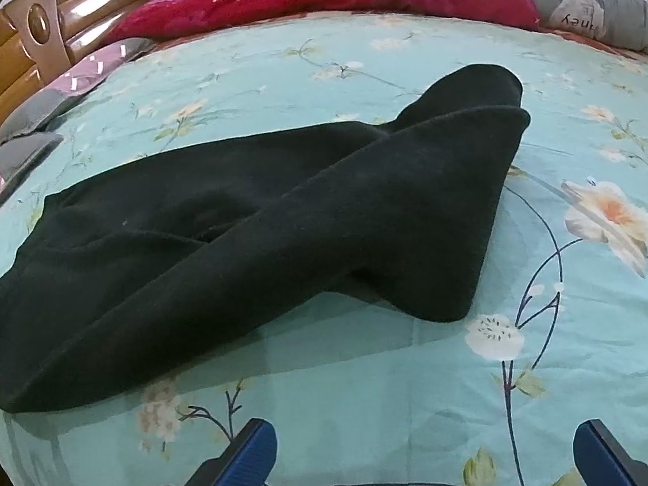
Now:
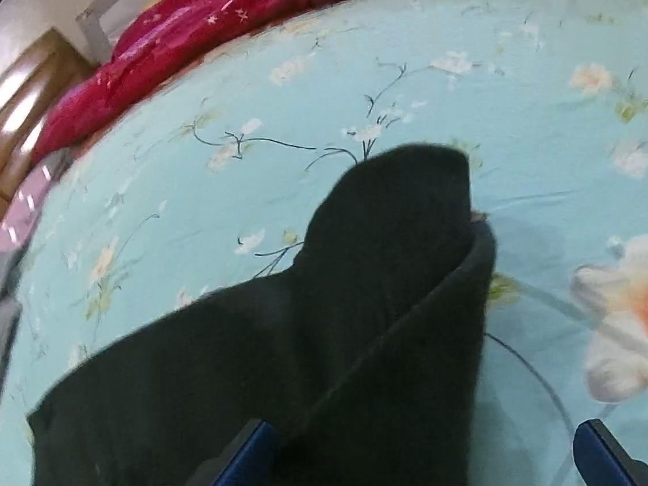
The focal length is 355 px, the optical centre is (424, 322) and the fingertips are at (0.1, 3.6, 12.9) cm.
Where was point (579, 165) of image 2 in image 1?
[576, 145]
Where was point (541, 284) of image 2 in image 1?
[541, 177]
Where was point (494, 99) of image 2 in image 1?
[530, 102]
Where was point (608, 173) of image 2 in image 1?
[595, 154]
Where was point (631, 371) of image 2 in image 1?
[594, 230]
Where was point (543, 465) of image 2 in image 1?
[534, 251]
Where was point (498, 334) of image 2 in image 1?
[511, 188]
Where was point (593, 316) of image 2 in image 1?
[572, 199]
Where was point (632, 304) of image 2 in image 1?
[598, 204]
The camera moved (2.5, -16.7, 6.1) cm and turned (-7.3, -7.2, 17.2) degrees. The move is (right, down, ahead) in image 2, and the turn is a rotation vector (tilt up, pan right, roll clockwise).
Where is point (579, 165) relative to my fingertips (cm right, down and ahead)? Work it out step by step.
Same point in image 1: (576, 145)
Lens distortion: too large to triangulate
Estimated depth ≈ 21.2 cm
Right of the camera ≈ 10.8 cm
Down from the camera ≈ -10.9 cm
Offset = (right, down, depth) − fingertips = (10.8, -10.9, 21.2) − (0.1, 3.6, 12.9) = (10.7, -14.5, 8.3) cm
Between the fingers? no
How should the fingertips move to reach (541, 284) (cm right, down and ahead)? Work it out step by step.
Same point in image 1: (541, 177)
Lens distortion: too large to triangulate
Estimated depth ≈ 18.4 cm
Right of the camera ≈ 6.3 cm
Down from the camera ≈ -2.1 cm
Offset = (right, down, depth) − fingertips = (6.3, -2.1, 18.4) − (0.1, 3.6, 12.9) = (6.2, -5.7, 5.5) cm
Between the fingers? no
